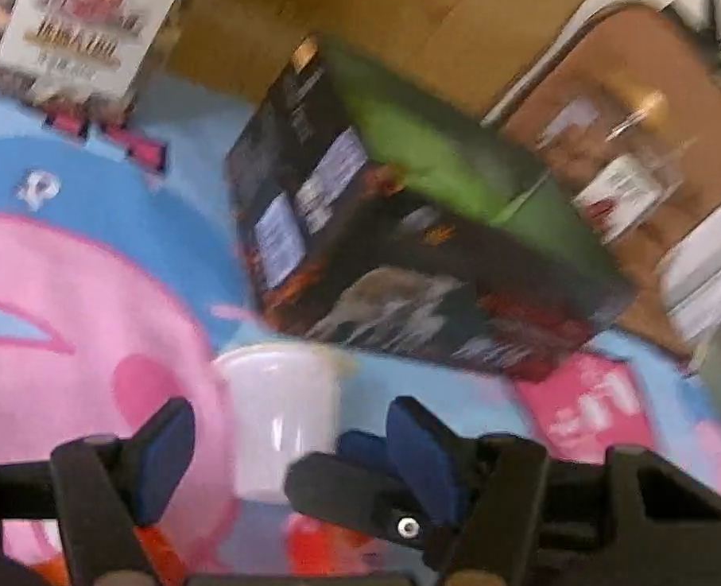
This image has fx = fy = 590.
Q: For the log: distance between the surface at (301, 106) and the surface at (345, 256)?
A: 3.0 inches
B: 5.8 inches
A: A
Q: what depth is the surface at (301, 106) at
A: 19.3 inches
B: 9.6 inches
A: B
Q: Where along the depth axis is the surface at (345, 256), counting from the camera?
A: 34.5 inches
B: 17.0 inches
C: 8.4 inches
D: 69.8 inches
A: C
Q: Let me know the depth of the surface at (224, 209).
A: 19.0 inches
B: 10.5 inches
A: B
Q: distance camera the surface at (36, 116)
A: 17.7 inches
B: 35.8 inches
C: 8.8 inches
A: C
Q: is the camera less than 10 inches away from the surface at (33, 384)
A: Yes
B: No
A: A
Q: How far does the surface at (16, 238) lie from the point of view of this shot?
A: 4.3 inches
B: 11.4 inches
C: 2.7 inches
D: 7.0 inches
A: D
